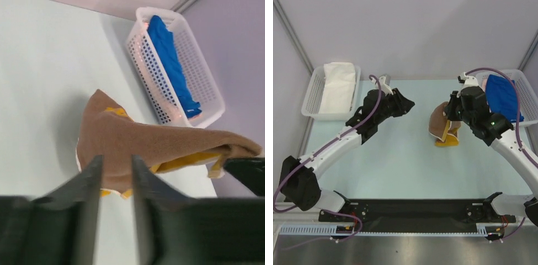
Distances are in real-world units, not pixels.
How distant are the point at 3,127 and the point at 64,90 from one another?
0.492 ft

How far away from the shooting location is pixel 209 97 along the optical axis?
72.6 centimetres

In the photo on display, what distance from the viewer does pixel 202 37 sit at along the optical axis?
72.9cm

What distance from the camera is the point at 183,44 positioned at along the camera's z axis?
0.729m

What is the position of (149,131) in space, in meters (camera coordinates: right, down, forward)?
(0.020, -0.001, 0.257)

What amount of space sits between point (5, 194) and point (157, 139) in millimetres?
248

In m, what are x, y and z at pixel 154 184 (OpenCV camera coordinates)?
(0.009, 0.022, 0.093)

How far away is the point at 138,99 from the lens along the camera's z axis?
605 mm

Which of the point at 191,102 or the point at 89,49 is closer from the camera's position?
the point at 89,49

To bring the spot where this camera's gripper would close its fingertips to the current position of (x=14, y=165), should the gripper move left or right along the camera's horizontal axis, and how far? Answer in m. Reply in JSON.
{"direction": "left", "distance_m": 0.180}

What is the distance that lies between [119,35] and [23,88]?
1.180ft

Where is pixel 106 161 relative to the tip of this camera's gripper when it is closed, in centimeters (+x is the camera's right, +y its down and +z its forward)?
(-2.4, 2.2, 14.8)

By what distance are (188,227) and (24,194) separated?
0.358 metres

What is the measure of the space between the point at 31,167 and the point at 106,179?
0.142 meters

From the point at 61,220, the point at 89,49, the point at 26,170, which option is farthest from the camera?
the point at 89,49

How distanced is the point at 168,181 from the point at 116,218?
20.0 cm

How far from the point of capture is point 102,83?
0.529 m

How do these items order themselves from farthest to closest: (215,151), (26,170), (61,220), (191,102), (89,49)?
(191,102)
(89,49)
(26,170)
(215,151)
(61,220)

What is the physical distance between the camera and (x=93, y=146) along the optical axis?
319mm

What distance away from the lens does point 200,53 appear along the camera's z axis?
2.344ft

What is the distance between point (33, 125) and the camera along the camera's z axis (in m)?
0.378

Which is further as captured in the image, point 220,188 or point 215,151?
point 220,188

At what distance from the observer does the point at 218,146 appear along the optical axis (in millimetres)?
233

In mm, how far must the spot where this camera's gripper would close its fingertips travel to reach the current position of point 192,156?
127

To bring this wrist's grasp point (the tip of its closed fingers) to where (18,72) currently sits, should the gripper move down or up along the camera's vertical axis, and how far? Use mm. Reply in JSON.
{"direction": "up", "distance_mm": 130}

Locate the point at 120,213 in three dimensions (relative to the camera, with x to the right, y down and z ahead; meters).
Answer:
(-0.026, 0.172, 0.452)

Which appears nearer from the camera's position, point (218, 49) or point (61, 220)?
point (61, 220)
